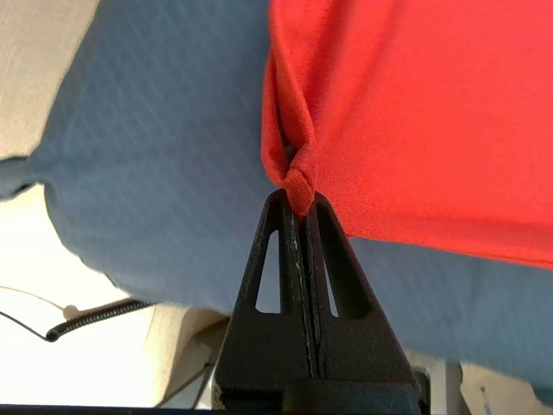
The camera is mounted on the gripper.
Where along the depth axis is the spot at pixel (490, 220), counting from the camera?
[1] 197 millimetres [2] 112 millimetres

[1]

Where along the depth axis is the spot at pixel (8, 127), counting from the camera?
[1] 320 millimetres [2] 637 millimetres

[2]

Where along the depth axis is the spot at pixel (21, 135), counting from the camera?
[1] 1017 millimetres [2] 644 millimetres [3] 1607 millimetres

[2]

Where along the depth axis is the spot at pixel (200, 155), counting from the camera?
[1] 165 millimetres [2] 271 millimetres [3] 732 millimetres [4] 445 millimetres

[1]

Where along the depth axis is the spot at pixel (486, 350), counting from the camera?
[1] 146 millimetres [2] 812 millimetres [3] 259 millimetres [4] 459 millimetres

[3]

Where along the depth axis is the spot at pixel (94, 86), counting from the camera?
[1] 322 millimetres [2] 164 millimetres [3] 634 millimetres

[2]

